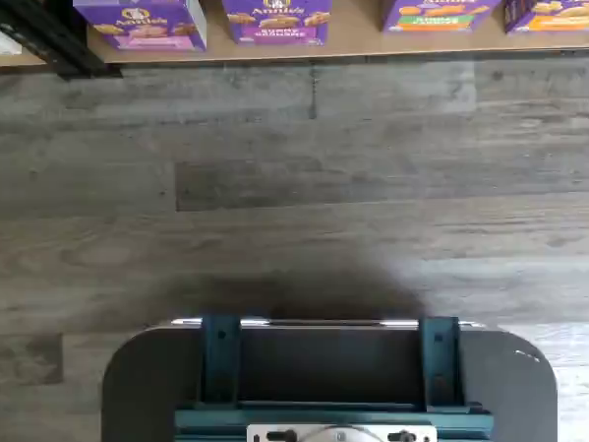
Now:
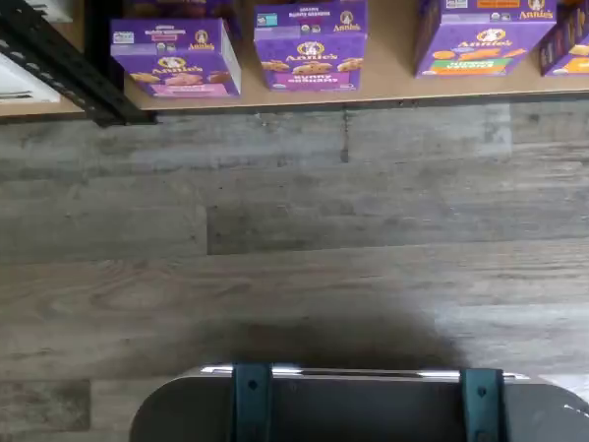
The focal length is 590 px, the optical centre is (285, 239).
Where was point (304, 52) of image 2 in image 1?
[270, 5]
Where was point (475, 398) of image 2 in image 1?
[432, 344]
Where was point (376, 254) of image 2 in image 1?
[343, 210]
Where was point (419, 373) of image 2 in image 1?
[381, 322]
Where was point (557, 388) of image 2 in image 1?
[510, 335]
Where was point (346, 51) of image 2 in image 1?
[313, 5]
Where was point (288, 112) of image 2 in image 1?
[255, 67]
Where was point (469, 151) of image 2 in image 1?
[434, 108]
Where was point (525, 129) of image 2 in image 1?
[489, 87]
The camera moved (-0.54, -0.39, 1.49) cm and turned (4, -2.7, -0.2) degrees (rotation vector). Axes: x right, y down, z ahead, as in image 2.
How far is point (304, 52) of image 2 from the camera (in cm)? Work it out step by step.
In image 1: (270, 5)
Lens distortion: small
Without the rotation = (270, 5) rotated by (-4, 2.7, 0.2) degrees = (299, 51)
Shift in x = 299 - 304 = -5 px, too small to triangulate
Estimated depth ≈ 76.5 cm
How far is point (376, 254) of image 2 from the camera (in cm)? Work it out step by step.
In image 1: (343, 210)
Lens distortion: small
Without the rotation = (343, 210) rotated by (-4, 2.7, 0.2) degrees = (371, 251)
Shift in x = 371 - 376 = -5 px, too small to triangulate
Estimated depth ≈ 96.3 cm
